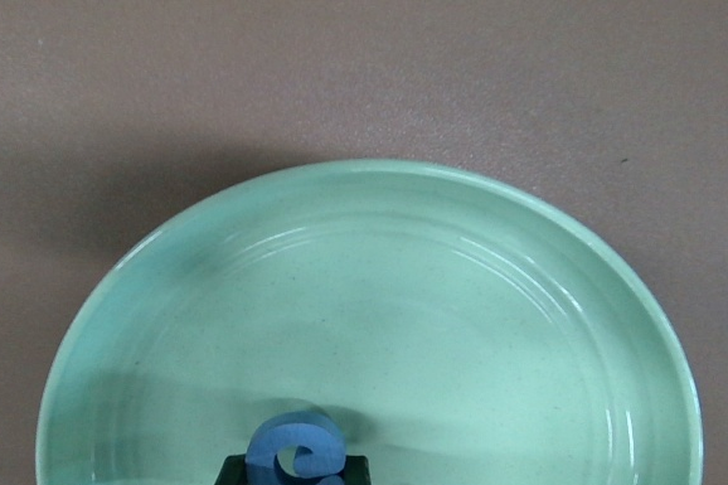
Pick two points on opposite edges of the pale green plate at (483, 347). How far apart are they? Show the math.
Actual size ~ 18.0 cm
Edge pixels: (66, 334), (696, 404)
Size in pixels = sqrt((696 - 66)**2 + (404 - 334)**2) = 634 px
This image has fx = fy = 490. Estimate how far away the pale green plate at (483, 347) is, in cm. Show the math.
Distance = focal length * actual size / size in pixels = 490 * 18.0 / 634 = 13.9 cm
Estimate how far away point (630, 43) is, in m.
0.14
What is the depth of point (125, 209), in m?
0.15
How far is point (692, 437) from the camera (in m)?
0.14
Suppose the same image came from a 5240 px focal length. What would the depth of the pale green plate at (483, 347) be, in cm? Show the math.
Distance = focal length * actual size / size in pixels = 5240 * 18.0 / 634 = 148.8 cm
